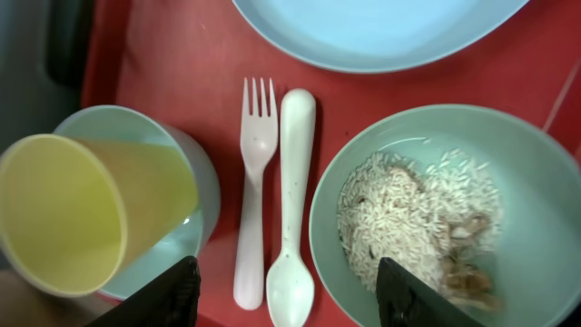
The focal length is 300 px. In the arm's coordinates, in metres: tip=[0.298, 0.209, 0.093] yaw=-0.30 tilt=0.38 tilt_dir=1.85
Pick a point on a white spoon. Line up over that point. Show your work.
White spoon: at (289, 278)
Spot straight below the gripper: (315, 211)
Offset right in the image ≈ -0.019 m
Offset up in the image ≈ -0.052 m
Image right, in the arm's axes = (cos(yaw), sin(yaw)) = (cos(-0.30), sin(-0.30)) = (0.955, -0.296)
Image up, in the arm's axes = (-sin(yaw), cos(yaw)) = (0.296, 0.955)
Move = offset right × image right + offset up × image up = -0.019 × (0.955, -0.296) + (-0.052) × (0.296, 0.955) = (-0.034, -0.044) m
New position = tip + move = (0.298, 0.209) + (-0.034, -0.044) = (0.264, 0.165) m
Distance to move = √((-0.034)² + (-0.044)²) = 0.056 m
Lined up already (within 0.02 m)? 0.056 ≥ 0.02, so no
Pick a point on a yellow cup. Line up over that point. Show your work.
Yellow cup: at (64, 242)
Spot straight below the gripper: (315, 211)
Offset right in the image ≈ -0.125 m
Offset up in the image ≈ -0.013 m
Image right, in the arm's axes = (cos(yaw), sin(yaw)) = (cos(-0.30), sin(-0.30)) = (0.955, -0.296)
Image up, in the arm's axes = (-sin(yaw), cos(yaw)) = (0.296, 0.955)
Move = offset right × image right + offset up × image up = -0.125 × (0.955, -0.296) + (-0.013) × (0.296, 0.955) = (-0.123, 0.025) m
New position = tip + move = (0.298, 0.209) + (-0.123, 0.025) = (0.175, 0.234) m
Distance to move = √((-0.123)² + 0.025²) = 0.126 m
Lined up already (within 0.02 m)? 0.126 ≥ 0.02, so no
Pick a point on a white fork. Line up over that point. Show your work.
White fork: at (259, 132)
Spot straight below the gripper: (315, 211)
Offset right in the image ≈ -0.040 m
Offset up in the image ≈ 0.043 m
Image right, in the arm's axes = (cos(yaw), sin(yaw)) = (cos(-0.30), sin(-0.30)) = (0.955, -0.296)
Image up, in the arm's axes = (-sin(yaw), cos(yaw)) = (0.296, 0.955)
Move = offset right × image right + offset up × image up = -0.040 × (0.955, -0.296) + 0.043 × (0.296, 0.955) = (-0.025, 0.053) m
New position = tip + move = (0.298, 0.209) + (-0.025, 0.053) = (0.273, 0.262) m
Distance to move = √((-0.025)² + 0.053²) = 0.059 m
Lined up already (within 0.02 m)? 0.059 ≥ 0.02, so no
